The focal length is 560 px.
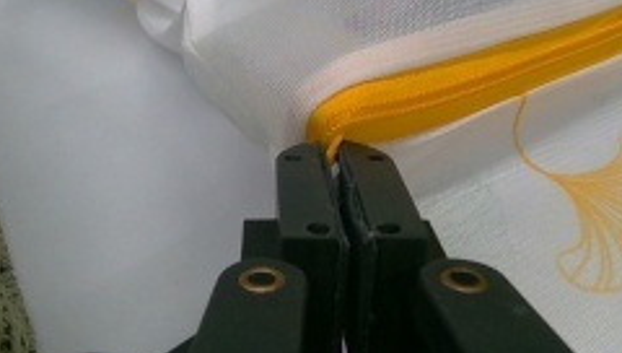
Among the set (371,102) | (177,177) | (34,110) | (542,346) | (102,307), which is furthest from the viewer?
(34,110)

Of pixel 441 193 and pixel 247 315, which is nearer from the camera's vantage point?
pixel 247 315

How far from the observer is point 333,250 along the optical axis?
0.079 meters

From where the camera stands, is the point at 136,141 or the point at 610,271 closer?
the point at 610,271

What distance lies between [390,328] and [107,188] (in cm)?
13.2

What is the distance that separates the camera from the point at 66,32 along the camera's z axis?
0.805 ft

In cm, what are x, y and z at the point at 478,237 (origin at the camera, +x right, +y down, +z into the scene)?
(4.7, 1.7, 16.5)

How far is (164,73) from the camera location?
0.223 m

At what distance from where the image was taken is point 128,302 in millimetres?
156

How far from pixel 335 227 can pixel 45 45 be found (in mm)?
210

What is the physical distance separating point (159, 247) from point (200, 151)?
1.59 inches

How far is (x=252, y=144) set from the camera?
7.71 inches

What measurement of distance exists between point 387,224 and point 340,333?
0.018 meters

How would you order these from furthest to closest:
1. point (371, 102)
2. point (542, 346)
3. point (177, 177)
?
point (177, 177)
point (371, 102)
point (542, 346)

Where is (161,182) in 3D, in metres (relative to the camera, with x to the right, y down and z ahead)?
(-0.050, 0.002, 0.185)

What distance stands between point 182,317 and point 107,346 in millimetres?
21

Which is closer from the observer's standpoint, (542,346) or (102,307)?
(542,346)

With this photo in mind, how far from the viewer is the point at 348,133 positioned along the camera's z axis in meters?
0.118

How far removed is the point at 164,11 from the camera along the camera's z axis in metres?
0.234

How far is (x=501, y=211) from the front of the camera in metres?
0.171

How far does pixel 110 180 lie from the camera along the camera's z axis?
187 millimetres

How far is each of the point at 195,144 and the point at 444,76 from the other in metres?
0.099

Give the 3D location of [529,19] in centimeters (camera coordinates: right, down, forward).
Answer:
(5.8, -4.2, 15.2)
